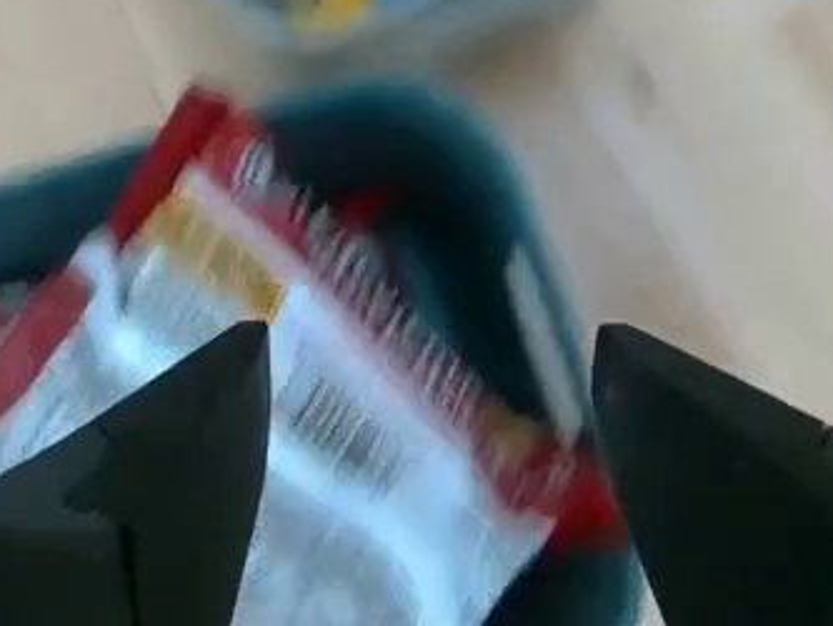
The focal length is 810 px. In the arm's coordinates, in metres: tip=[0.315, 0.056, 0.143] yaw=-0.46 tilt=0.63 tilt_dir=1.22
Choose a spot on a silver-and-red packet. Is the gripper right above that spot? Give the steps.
Silver-and-red packet: pixel (301, 426)
Going straight down, the gripper lands at: (426, 389)
Error right in the picture ≈ -0.027 m
Error up in the picture ≈ -0.008 m
Picture right, in the arm's axes = (cos(yaw), sin(yaw)) = (cos(-0.46), sin(-0.46)) = (0.896, -0.444)
Picture up, in the arm's axes = (-sin(yaw), cos(yaw)) = (0.444, 0.896)
Move = error right × picture right + error up × picture up = -0.027 × (0.896, -0.444) + (-0.008) × (0.444, 0.896) = (-0.028, 0.005) m
New position = tip + move = (0.315, 0.056) + (-0.028, 0.005) = (0.287, 0.061) m
Distance to move = √((-0.028)² + 0.005²) = 0.028 m
Lined up (within 0.02 m)? 0.028 ≥ 0.02, so no
